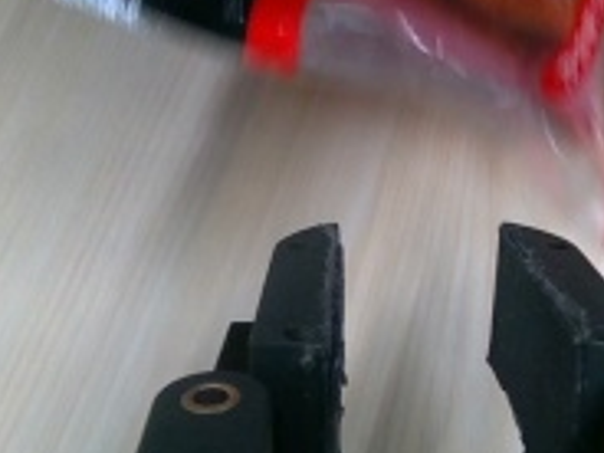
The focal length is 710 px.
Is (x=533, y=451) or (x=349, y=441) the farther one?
(x=349, y=441)

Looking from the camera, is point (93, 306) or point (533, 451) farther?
point (93, 306)

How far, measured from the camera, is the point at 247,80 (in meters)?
0.160

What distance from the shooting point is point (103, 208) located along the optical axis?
0.495 ft

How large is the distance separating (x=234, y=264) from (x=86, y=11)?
0.239 ft

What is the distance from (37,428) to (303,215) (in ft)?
0.212

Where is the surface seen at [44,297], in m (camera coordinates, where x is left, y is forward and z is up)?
(0.051, 0.145, -0.014)

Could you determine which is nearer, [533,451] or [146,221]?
[533,451]

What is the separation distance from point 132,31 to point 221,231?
0.055m

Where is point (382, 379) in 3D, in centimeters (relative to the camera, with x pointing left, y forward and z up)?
(-1.5, 13.3, -2.9)

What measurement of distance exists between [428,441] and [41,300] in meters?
0.080

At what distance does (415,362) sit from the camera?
134 mm

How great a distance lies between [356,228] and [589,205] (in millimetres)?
48

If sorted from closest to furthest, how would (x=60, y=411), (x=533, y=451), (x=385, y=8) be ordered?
1. (x=533, y=451)
2. (x=385, y=8)
3. (x=60, y=411)

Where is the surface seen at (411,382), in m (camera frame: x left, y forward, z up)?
(-0.021, 0.133, -0.029)

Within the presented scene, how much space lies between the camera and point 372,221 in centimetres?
14.5

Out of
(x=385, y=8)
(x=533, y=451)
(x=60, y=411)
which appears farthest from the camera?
(x=60, y=411)

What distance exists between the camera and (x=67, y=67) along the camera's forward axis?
0.540 ft

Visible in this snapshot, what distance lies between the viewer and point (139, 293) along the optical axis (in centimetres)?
14.3

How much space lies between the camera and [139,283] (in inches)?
5.67

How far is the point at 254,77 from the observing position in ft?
0.525

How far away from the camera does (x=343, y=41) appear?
4.44 inches

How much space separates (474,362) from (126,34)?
106mm
